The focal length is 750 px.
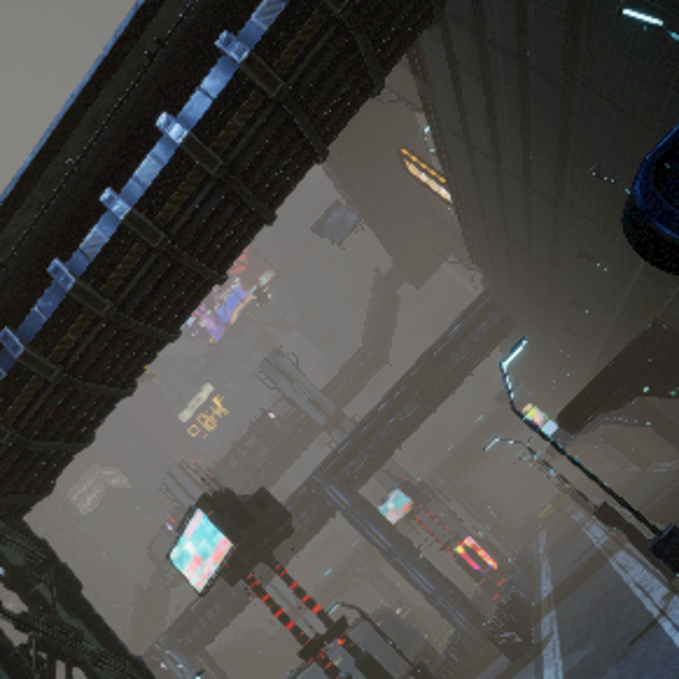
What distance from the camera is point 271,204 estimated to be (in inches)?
511

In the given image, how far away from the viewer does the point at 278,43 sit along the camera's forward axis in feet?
36.3

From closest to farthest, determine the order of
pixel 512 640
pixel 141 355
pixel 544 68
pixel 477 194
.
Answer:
pixel 141 355
pixel 544 68
pixel 477 194
pixel 512 640

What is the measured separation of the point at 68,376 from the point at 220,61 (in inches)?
202

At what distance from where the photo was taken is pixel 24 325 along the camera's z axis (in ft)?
36.4

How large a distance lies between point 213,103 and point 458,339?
29770 millimetres

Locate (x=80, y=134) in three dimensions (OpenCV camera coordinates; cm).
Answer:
(-392, -304, 1115)

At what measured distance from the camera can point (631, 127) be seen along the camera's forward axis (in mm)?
14115

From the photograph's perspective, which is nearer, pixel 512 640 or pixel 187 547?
pixel 187 547

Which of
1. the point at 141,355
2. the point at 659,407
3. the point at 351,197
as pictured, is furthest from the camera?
the point at 351,197

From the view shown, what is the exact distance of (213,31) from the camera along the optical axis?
11.0 meters

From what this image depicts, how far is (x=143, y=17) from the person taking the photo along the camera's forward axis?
35.3ft

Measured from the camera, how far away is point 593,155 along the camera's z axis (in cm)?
1623

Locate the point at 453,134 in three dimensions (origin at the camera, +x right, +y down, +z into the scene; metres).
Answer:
(2.67, -5.10, 20.91)

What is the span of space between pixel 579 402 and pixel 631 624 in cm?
587

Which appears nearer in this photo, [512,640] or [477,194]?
[477,194]

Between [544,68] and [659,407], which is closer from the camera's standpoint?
[544,68]

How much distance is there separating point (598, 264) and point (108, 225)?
15.3m

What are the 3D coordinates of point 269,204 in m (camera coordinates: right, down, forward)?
(-1.28, -2.22, 12.97)

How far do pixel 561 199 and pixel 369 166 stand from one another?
28.6 m

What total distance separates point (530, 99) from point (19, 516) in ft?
40.7

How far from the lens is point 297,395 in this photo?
65.5m

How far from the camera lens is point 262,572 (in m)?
40.1
